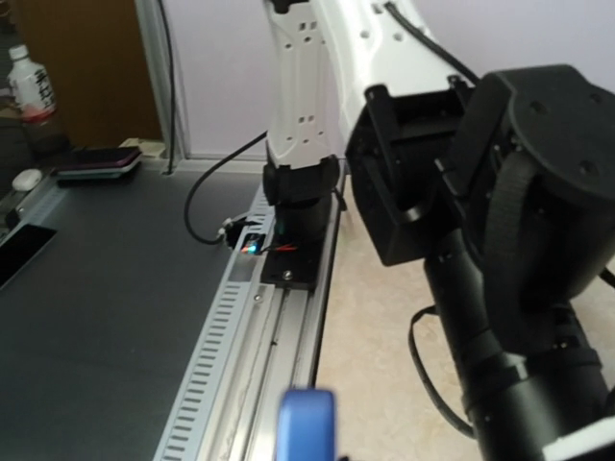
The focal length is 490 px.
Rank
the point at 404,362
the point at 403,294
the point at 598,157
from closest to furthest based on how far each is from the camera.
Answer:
1. the point at 598,157
2. the point at 404,362
3. the point at 403,294

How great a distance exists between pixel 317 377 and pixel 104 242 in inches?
15.06

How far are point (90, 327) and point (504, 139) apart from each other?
1.749 feet

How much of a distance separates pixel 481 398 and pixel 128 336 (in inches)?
17.90

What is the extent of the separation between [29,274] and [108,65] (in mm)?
985

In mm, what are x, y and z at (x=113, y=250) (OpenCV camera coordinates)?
(-266, 27, 663)

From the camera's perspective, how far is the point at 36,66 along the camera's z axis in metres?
0.79

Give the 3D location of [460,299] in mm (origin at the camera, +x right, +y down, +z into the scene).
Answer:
(65, 28, 195)

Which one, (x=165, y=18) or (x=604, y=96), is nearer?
(x=604, y=96)

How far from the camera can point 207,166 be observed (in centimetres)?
83.2

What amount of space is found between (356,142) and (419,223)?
6.3cm

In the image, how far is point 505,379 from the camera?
167mm

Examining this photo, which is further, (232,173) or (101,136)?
(101,136)

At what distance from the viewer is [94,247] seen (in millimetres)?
672

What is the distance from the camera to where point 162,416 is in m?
0.45

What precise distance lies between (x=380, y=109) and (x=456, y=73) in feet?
0.18

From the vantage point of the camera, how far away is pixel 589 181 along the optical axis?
0.407ft

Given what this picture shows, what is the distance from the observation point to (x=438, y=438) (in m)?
0.42

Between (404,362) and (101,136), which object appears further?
(101,136)

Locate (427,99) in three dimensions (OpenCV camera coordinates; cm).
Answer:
(6.2, -6.6, 23.8)

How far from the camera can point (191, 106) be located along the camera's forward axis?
0.81 metres

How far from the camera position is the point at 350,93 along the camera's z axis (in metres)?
0.25

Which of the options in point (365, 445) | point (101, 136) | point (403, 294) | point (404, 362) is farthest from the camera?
point (101, 136)
